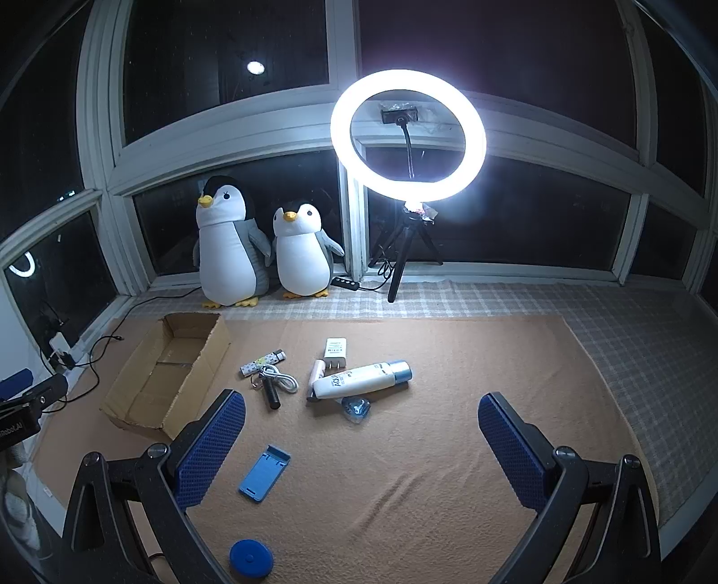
Is the spot at (198, 231) farther from the camera than the spot at (171, 116), or is it the other way around?
spot at (198, 231)
what depth is the black cylindrical stick located at (270, 395) at
Answer in millimetres.
385
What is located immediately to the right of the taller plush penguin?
A shorter plush penguin is next to the taller one.
Next, the distance between the tan mat located at (404, 471) and the spot at (426, 131). Answer in millimetres.
577
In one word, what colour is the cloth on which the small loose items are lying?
Brown
How far is the tan mat located at (404, 471) from where the picture was taken in millimetres?
298
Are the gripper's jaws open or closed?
The gripper's jaws are open.
